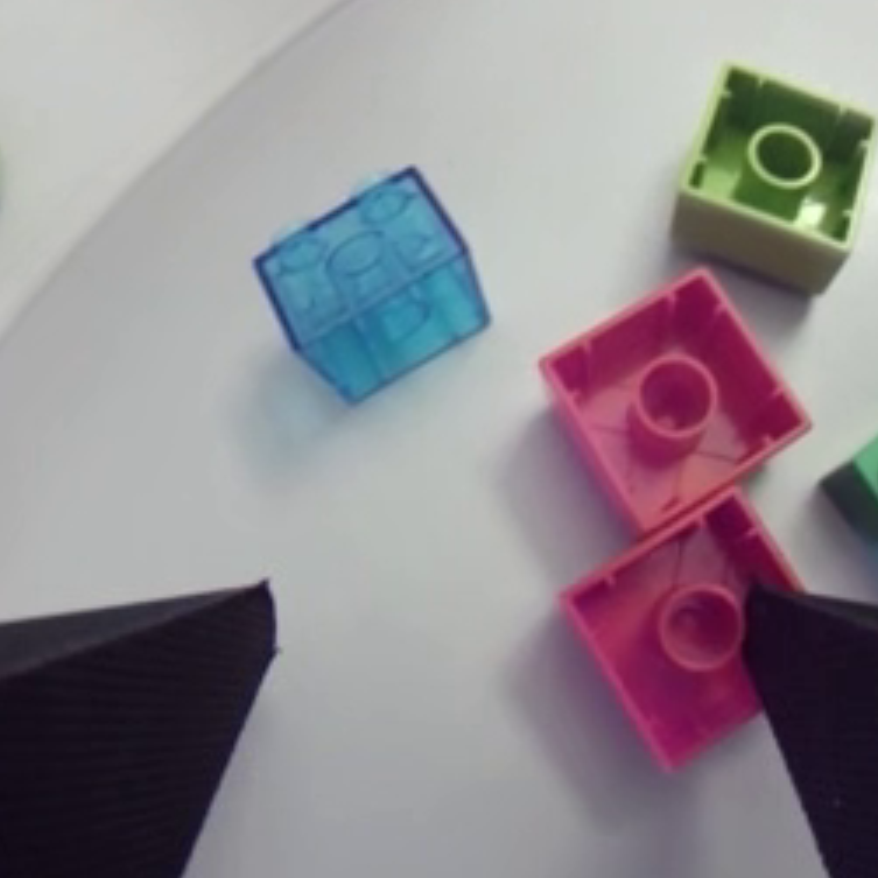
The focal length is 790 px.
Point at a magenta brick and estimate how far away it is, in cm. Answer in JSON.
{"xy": [652, 610], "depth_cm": 12.4}
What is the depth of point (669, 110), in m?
0.16
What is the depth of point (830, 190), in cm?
13.9
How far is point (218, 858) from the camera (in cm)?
12.8
